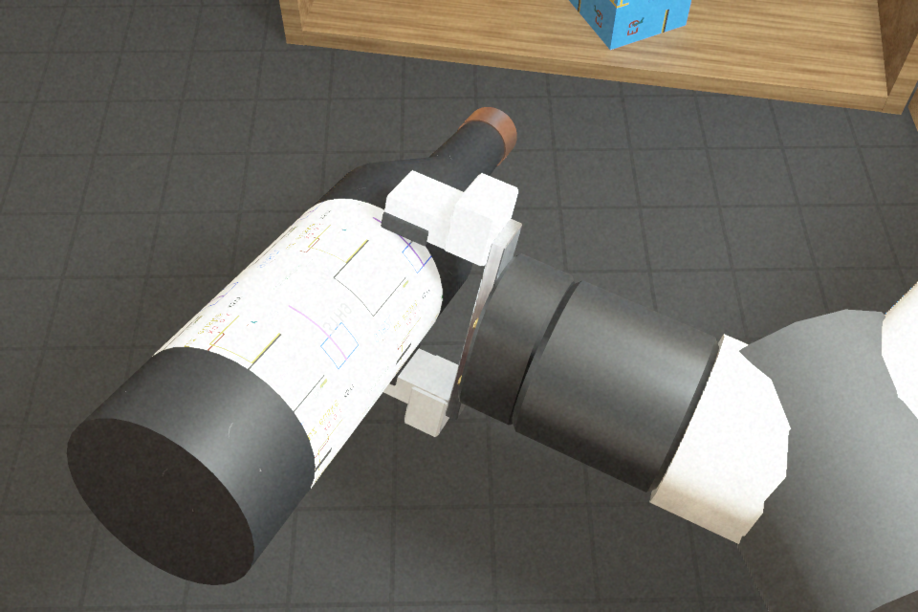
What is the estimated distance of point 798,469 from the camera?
37.8 cm

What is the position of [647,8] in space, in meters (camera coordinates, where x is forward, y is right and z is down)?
(0.730, 0.136, -0.215)

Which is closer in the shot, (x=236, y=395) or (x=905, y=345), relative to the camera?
(x=236, y=395)

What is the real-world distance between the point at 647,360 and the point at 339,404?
0.122 m

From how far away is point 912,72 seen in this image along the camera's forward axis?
2.291 feet

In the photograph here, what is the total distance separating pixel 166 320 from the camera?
24.60 inches

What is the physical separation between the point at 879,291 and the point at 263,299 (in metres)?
0.428

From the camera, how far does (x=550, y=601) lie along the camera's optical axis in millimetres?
524

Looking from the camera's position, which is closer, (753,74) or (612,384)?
(612,384)

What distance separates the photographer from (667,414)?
1.290 feet

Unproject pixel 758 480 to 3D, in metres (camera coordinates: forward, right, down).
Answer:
(0.385, 0.114, 0.066)

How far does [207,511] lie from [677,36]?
1.831 feet

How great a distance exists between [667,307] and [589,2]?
10.12 inches

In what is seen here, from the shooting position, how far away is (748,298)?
63.5 centimetres

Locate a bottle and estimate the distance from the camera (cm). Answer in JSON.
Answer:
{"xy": [274, 372], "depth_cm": 35.3}

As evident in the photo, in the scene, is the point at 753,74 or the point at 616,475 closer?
the point at 616,475

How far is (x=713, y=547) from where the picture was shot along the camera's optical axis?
54.1 cm

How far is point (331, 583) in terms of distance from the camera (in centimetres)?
52.9
